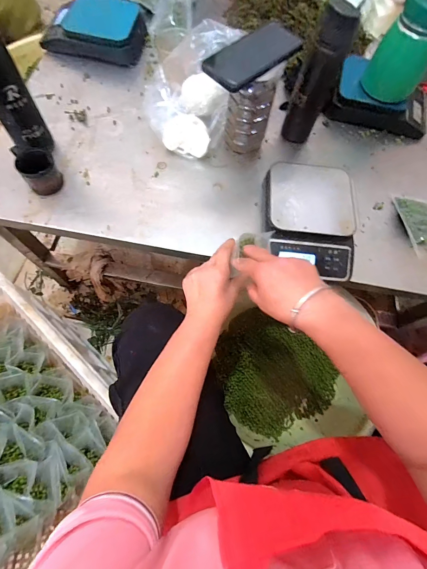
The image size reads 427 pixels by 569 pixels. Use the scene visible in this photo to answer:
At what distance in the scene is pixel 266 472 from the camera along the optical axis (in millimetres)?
447

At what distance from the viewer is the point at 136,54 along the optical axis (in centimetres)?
69.9

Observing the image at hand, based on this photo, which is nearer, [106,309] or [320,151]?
[320,151]

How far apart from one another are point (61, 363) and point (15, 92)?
463 mm

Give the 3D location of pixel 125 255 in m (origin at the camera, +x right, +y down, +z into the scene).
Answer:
(-0.292, -0.094, 0.975)

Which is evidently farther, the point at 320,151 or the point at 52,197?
the point at 320,151

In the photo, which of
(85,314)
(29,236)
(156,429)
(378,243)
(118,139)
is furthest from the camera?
(85,314)

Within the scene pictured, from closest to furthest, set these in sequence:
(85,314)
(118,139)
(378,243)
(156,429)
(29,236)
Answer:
(156,429) → (378,243) → (118,139) → (29,236) → (85,314)

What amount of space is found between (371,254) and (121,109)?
1.945 ft

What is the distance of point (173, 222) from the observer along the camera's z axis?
546 millimetres

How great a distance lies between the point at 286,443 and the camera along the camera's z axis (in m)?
0.603

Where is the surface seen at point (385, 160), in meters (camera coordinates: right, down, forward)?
(0.366, -0.264, 0.628)

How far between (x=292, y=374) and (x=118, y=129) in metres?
0.653

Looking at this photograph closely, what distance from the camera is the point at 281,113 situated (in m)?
0.663

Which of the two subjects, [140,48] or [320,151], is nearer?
[320,151]

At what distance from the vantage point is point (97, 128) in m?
0.620

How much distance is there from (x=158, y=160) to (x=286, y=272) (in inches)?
15.51

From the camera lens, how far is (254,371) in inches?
25.68

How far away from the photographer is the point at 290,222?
0.493 metres

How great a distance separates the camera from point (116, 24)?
67.8 centimetres

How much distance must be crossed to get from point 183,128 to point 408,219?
457 millimetres

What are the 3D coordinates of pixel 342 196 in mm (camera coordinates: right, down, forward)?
(227, -155, 520)

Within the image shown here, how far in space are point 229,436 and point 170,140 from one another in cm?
55.5
